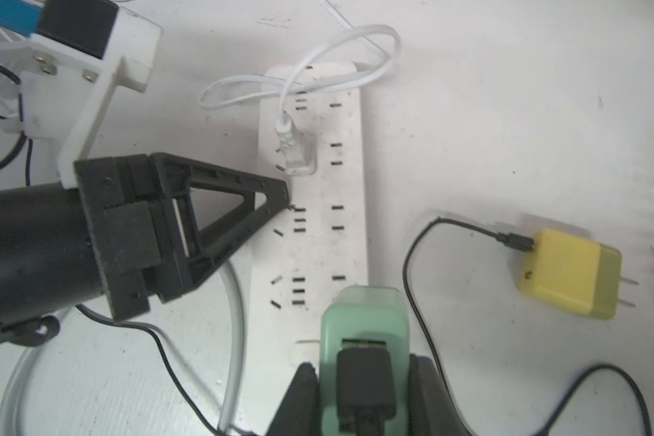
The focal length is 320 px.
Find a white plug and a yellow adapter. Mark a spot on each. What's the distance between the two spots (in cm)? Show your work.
White plug: pixel (297, 156), depth ≈ 22.2 cm
Yellow adapter: pixel (570, 279), depth ≈ 18.5 cm
Difference across the image ≈ 17.5 cm
Depth difference = 22.2 - 18.5 = 3.7 cm
Total distance = √(difference across the image² + depth difference²) = √(17.5² + 3.7²) = 17.9 cm
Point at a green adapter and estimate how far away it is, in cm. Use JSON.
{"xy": [360, 320], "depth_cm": 8.3}
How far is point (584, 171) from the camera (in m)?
0.227
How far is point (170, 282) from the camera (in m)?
0.153
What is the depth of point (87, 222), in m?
0.134
